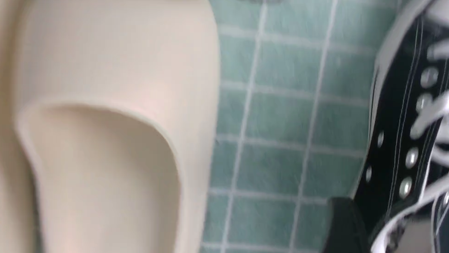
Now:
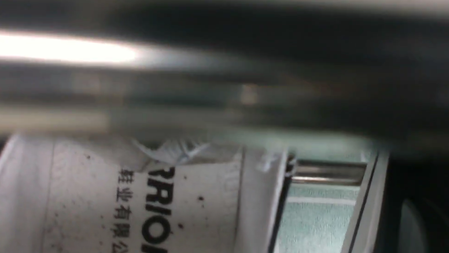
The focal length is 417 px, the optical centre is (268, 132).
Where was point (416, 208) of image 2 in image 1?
on the gripper
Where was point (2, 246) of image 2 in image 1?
out of view
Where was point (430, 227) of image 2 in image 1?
on the gripper
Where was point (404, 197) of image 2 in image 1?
on the gripper
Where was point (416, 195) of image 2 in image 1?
on the gripper
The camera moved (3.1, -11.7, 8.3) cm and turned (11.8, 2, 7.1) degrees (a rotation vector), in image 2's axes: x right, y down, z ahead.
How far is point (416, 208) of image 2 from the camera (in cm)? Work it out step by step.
Match in image 1: it moves with the camera, so can't triangulate
Depth ≈ 10.1 cm
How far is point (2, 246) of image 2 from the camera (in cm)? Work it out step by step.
Match in image 1: out of view, so can't triangulate
Depth ≈ 12.0 cm
